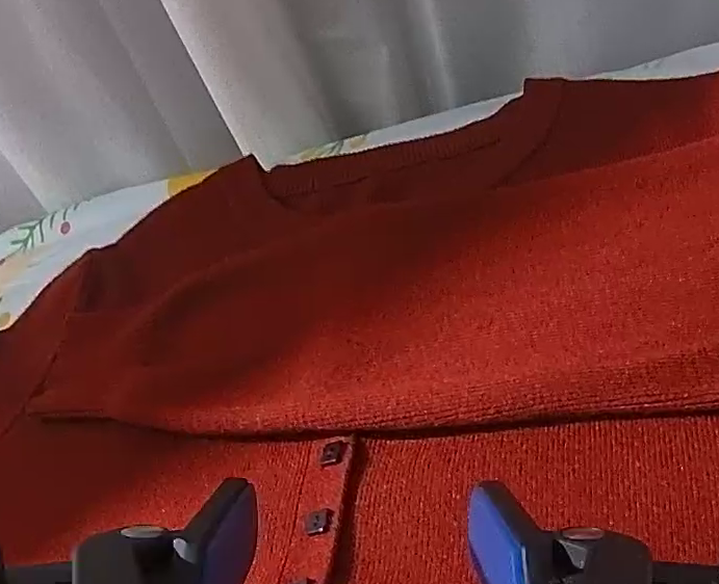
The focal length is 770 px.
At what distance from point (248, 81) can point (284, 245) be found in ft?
0.47

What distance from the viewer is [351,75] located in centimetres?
49.2

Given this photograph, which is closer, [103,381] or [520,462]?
[520,462]

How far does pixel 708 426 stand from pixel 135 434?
0.23 meters

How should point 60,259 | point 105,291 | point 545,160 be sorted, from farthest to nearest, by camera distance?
point 60,259 → point 105,291 → point 545,160

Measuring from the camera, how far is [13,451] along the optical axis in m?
0.36

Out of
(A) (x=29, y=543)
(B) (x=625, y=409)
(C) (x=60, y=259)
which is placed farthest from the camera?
(C) (x=60, y=259)

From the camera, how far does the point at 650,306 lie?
25.2cm

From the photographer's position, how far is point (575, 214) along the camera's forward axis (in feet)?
1.00

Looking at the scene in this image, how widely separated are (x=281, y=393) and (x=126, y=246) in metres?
0.21

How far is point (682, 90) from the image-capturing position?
34.0 cm

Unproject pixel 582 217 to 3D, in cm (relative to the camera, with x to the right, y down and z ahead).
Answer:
(8.8, -3.0, 30.1)

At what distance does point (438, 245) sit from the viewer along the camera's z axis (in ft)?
1.07

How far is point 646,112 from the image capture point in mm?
341

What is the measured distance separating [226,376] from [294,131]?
0.739ft

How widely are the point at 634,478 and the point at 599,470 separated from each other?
1.1 cm

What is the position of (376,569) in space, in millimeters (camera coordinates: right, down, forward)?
(5, 84, 228)

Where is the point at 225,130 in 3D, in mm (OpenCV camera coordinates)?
(-90, -110, 517)

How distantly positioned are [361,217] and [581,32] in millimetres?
201

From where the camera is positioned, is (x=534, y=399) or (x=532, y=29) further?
(x=532, y=29)

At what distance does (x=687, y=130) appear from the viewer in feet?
1.05

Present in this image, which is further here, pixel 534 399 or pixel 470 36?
pixel 470 36

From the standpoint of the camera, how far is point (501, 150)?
0.37m
